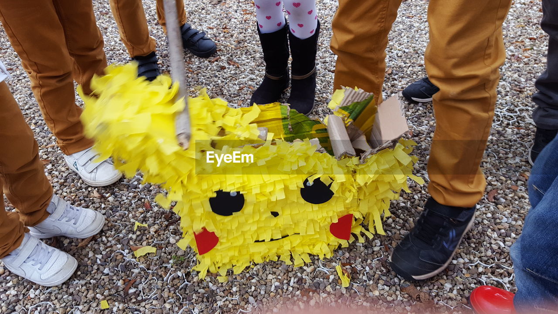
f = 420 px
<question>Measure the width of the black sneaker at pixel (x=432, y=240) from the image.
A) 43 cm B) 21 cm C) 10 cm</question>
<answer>C</answer>
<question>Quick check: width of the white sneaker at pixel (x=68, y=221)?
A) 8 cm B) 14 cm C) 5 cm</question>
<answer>A</answer>
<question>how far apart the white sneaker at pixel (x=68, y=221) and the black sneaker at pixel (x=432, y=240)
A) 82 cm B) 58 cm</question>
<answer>A</answer>
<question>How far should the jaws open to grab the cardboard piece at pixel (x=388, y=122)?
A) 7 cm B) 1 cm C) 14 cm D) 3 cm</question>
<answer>A</answer>
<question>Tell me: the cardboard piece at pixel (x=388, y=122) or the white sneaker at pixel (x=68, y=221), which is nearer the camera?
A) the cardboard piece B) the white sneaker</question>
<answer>A</answer>
